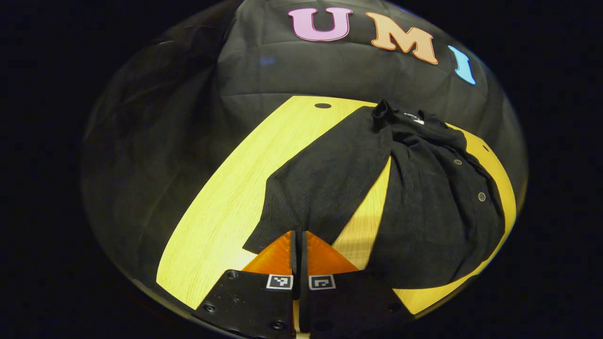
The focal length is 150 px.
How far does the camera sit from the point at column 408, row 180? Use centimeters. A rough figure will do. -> Depth: 17 cm.
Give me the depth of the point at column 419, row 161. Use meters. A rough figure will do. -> The camera is 0.19 m from the point at column 419, row 161.
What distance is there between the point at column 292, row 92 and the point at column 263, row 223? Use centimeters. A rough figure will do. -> approx 64 cm
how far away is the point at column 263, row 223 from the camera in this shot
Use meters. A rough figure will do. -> The depth is 0.14 m.
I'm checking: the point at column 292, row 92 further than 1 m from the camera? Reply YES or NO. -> NO
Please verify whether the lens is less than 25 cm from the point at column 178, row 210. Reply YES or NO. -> NO
